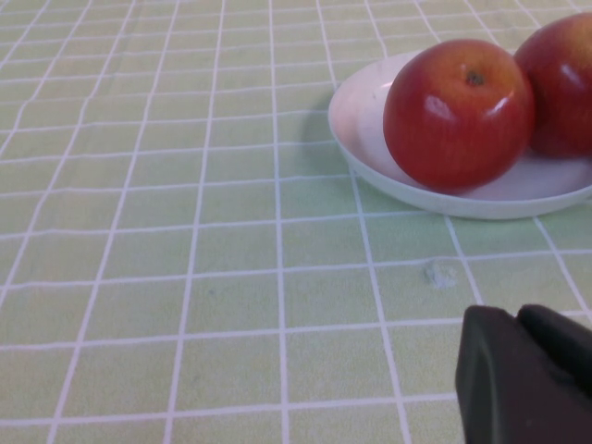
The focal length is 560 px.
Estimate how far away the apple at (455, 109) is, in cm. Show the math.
Actual size ≈ 7.8 cm
Opposite edges: (428, 48), (487, 181)
Apparent size = sqrt((487 - 428)^2 + (181 - 48)^2) = 145 px
Depth = focal length * actual size / apparent size = 560 * 7.8 / 145 = 30.1 cm
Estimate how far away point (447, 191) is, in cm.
31.5
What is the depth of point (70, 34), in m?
0.540
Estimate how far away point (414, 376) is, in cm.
24.4
